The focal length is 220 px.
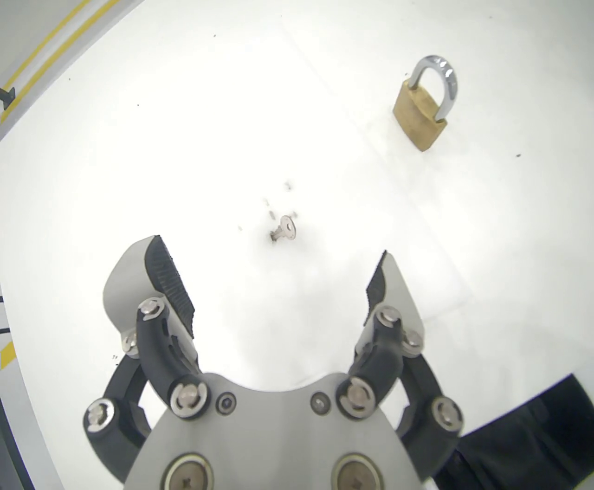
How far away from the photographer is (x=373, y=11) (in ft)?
0.653

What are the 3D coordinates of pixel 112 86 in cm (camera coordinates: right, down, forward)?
(-21.4, -20.6, 26.3)

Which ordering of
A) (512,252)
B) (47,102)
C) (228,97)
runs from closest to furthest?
1. (512,252)
2. (228,97)
3. (47,102)

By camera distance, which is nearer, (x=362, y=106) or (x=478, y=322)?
(x=478, y=322)

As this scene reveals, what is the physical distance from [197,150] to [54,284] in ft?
0.769

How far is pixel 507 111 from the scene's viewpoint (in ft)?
0.539

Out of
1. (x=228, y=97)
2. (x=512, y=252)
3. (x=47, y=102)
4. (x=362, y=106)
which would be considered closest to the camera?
(x=512, y=252)

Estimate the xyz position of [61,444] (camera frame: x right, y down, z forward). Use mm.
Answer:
(-258, 231, 224)

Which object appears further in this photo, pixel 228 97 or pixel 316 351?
pixel 228 97

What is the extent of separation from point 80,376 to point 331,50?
424 mm

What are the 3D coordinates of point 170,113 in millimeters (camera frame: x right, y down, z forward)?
(-121, -147, 236)

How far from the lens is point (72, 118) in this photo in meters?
0.274

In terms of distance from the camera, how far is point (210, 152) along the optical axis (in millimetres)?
218

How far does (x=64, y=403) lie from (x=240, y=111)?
0.374 metres

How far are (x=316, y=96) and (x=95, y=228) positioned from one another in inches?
10.72

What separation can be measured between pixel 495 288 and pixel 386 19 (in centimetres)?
25.9

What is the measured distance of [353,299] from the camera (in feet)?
0.571

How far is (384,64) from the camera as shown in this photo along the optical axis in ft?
0.625

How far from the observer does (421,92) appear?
154 millimetres

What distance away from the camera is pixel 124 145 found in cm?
24.6

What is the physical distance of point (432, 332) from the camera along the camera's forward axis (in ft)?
0.528

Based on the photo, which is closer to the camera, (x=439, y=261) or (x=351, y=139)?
(x=439, y=261)

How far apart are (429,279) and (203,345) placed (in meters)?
0.196
